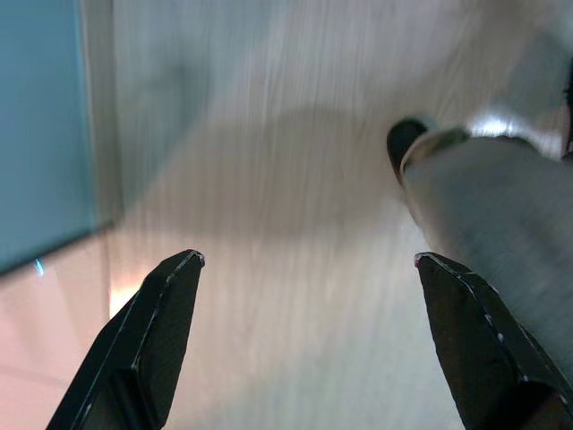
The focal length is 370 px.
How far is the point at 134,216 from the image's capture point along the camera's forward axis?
67.4 cm

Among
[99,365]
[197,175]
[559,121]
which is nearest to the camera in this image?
[99,365]

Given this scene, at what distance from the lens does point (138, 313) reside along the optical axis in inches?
2.98

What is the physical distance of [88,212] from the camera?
595mm

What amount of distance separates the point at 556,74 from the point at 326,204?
368 millimetres

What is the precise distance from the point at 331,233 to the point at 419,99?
243 mm

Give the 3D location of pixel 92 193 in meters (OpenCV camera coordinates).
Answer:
(-0.327, -0.035, 0.597)

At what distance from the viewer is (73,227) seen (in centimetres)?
57.5

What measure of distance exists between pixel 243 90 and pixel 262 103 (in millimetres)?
39

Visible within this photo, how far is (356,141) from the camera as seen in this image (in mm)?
566

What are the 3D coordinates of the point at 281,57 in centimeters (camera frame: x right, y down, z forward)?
(-1.5, -24.4, 56.6)

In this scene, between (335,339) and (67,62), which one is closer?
(67,62)

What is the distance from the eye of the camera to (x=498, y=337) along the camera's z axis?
7.1 cm

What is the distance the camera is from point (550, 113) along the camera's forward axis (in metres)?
0.511

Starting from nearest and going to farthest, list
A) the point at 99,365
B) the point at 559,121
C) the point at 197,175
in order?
the point at 99,365 → the point at 559,121 → the point at 197,175

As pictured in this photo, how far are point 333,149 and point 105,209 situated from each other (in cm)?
40.3

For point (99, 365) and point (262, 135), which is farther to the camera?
point (262, 135)

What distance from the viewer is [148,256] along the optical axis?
27.60 inches

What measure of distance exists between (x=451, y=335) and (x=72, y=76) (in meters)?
0.614

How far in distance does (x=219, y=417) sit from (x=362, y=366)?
0.345 metres

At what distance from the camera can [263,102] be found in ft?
1.917

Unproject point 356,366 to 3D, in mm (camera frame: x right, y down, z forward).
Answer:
(120, 277, 664)

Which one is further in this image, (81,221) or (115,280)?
(115,280)
